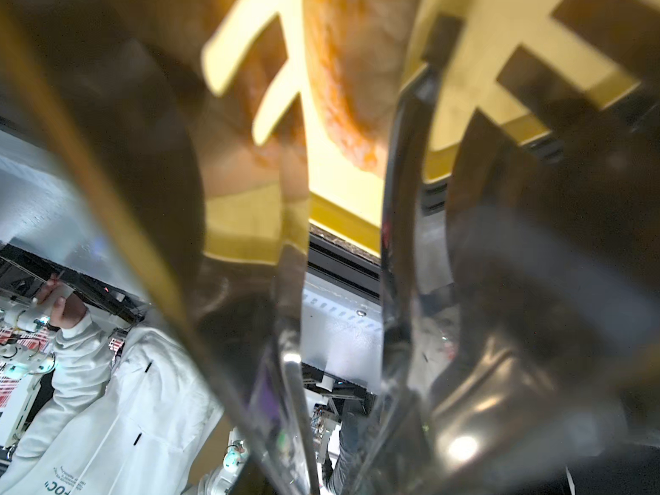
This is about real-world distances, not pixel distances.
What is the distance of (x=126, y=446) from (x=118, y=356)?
0.223m

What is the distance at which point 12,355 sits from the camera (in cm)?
56.3

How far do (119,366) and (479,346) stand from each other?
1014mm

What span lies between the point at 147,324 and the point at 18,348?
0.909 ft

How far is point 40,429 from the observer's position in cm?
67.7

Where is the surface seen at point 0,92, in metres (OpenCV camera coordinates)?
(-0.200, -0.088, 0.174)

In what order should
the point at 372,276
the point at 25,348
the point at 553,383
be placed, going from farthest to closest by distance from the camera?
the point at 25,348
the point at 372,276
the point at 553,383

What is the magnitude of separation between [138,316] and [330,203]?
0.940 metres

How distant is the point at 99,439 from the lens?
0.727 metres

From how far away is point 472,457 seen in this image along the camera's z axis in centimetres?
6.1

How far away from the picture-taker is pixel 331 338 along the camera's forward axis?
1.312 ft

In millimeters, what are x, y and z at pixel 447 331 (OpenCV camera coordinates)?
(30, 20, 73)

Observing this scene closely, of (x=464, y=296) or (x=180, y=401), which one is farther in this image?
(x=180, y=401)

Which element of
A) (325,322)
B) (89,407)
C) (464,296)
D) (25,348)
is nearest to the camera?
(464,296)

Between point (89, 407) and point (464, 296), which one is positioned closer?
point (464, 296)

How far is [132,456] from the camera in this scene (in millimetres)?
747

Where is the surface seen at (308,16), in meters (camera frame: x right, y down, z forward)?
(-0.006, -0.063, 0.084)

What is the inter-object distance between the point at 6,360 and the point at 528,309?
34.21 inches

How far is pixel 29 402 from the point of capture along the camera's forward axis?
2.175 ft

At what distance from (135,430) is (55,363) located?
260 millimetres

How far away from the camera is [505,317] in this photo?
0.066m

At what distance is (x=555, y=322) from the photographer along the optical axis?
6.1 centimetres

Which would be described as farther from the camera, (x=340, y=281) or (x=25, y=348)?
(x=25, y=348)
